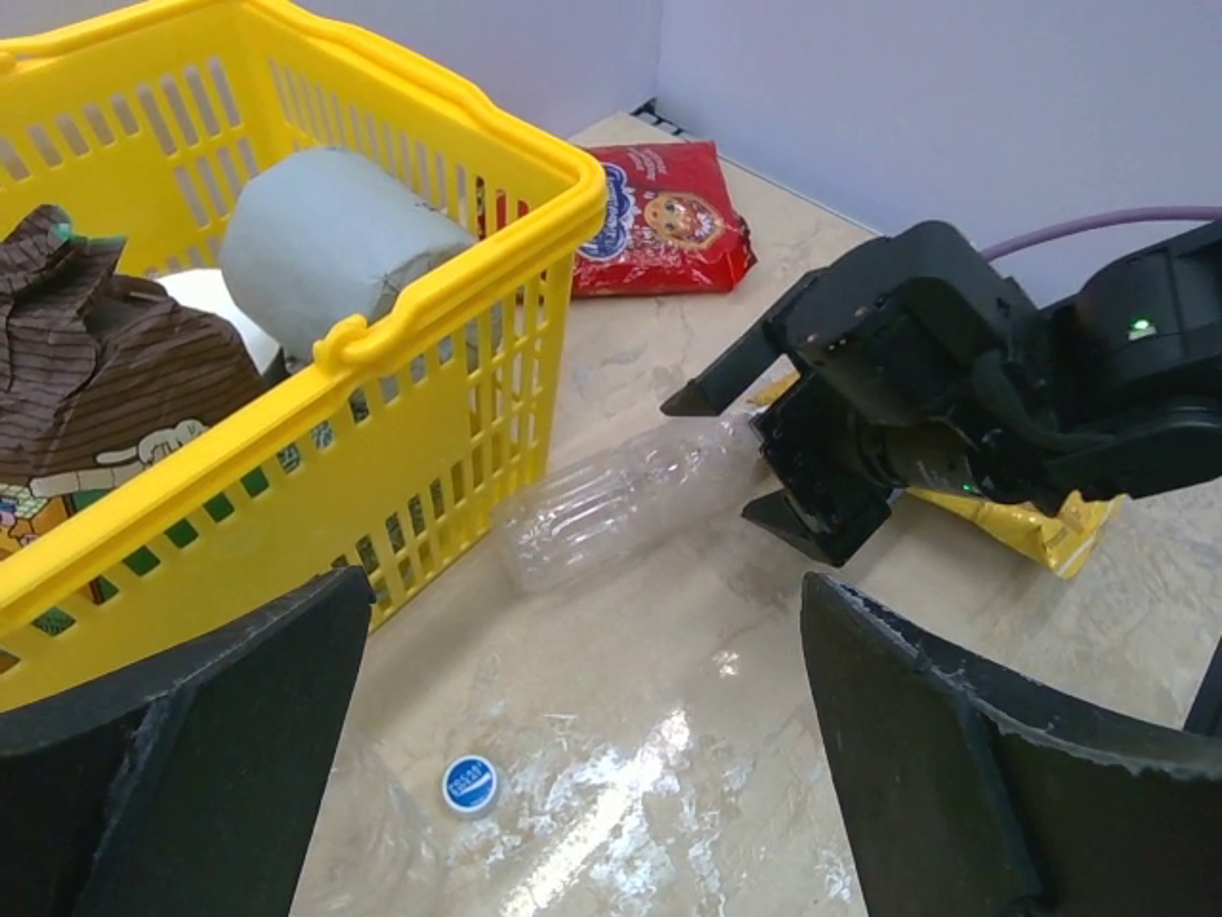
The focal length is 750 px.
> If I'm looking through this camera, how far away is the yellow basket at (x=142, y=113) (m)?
0.438 meters.
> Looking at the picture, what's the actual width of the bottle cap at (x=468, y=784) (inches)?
1.2 inches.
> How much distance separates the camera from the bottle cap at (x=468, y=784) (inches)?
15.4 inches.
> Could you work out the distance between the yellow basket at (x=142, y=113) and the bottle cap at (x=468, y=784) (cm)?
43.2 centimeters.
